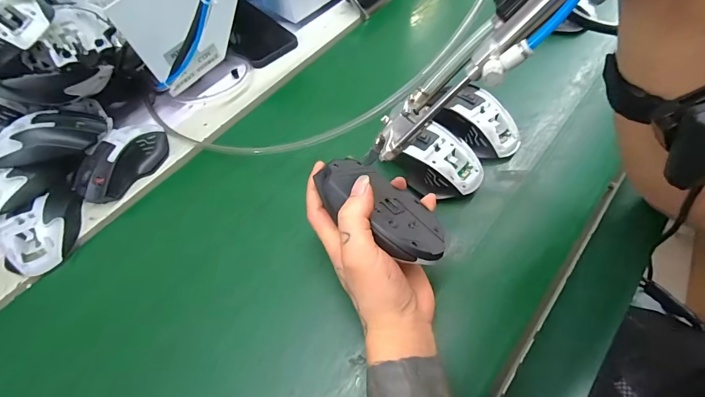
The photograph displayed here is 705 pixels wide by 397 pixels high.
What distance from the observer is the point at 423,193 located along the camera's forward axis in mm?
379

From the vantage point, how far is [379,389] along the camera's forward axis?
0.23m

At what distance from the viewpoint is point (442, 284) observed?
0.34m

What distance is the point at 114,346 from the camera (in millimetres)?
324

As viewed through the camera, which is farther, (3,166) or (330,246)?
(3,166)

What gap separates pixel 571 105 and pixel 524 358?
303mm

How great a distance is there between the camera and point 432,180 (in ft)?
1.21

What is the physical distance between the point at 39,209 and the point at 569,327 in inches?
20.33

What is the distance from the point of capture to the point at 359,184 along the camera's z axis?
0.817 ft

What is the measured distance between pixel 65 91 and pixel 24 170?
9.4cm

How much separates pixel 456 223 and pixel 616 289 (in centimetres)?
14.5

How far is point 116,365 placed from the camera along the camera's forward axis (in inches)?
12.43

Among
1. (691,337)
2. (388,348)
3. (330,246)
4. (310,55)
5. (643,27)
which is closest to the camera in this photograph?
(643,27)

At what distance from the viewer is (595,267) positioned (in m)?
0.32

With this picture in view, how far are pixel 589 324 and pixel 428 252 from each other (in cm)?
16.4

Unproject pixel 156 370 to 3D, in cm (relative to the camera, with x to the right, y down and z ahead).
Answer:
(-17.4, 15.3, 31.5)

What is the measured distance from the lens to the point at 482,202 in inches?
14.91

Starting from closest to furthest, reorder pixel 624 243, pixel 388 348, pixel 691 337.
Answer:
pixel 388 348 → pixel 624 243 → pixel 691 337

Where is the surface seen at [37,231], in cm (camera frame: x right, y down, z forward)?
(-31.7, 3.3, 35.7)

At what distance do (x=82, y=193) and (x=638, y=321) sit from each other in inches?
24.86

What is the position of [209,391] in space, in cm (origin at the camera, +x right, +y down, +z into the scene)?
(-12.3, 16.5, 30.5)

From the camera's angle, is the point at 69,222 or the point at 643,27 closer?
the point at 643,27

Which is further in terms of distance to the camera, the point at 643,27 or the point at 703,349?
the point at 703,349
